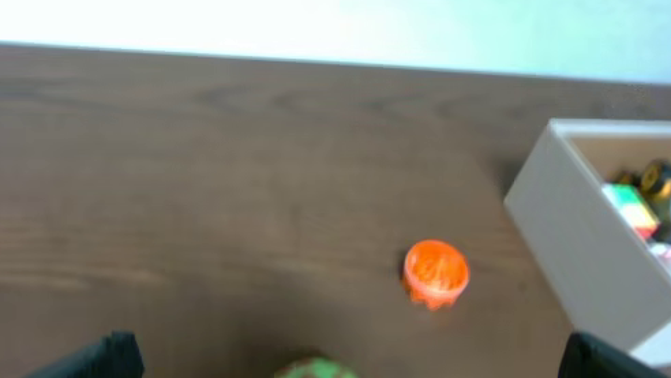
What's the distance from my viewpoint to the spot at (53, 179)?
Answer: About 0.396 meters.
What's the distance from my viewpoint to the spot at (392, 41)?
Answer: About 0.601 meters.
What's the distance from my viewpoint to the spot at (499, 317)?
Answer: About 0.355 meters.
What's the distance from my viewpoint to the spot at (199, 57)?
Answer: About 0.573 meters.
